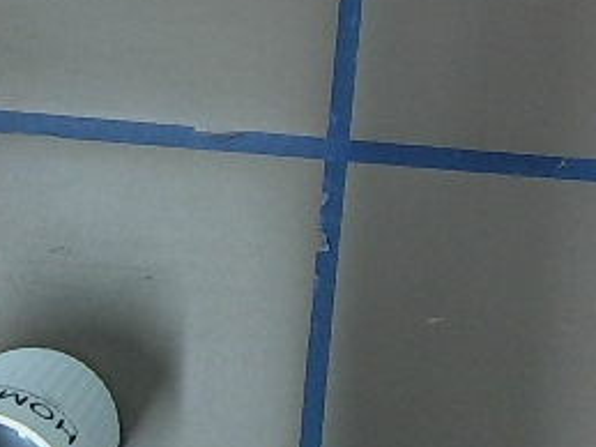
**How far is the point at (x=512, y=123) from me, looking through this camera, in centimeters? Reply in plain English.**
Seen from the camera, the point at (x=512, y=123) lies at a depth of 47.3 centimeters.

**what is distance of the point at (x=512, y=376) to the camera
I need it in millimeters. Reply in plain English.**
The z-distance from the camera to the point at (x=512, y=376) is 491 millimeters.

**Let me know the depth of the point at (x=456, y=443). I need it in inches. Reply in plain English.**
The point at (x=456, y=443) lies at roughly 19.6 inches from the camera.

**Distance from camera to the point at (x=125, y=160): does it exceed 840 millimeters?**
nope

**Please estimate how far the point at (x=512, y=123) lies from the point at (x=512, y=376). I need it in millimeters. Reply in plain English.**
Taking depth into account, the point at (x=512, y=123) and the point at (x=512, y=376) are 116 millimeters apart.

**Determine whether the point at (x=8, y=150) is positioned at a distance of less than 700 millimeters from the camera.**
yep

